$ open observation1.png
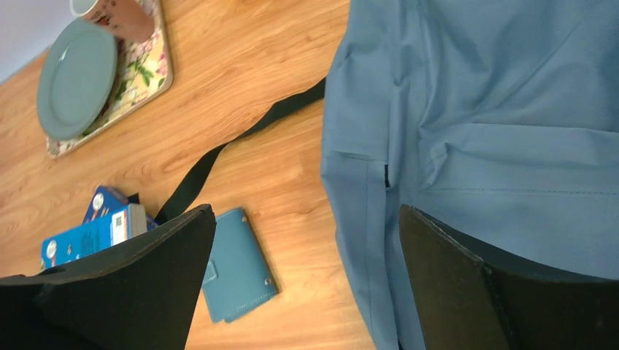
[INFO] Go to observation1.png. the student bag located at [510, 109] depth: 238 millimeters
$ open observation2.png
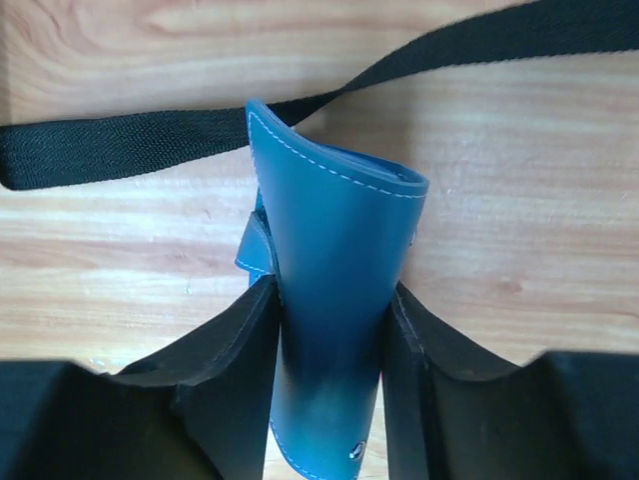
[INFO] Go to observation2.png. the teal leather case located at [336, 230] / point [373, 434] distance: 132 millimeters
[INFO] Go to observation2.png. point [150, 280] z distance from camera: 186 millimeters
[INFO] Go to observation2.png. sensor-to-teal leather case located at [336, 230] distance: 106 millimeters
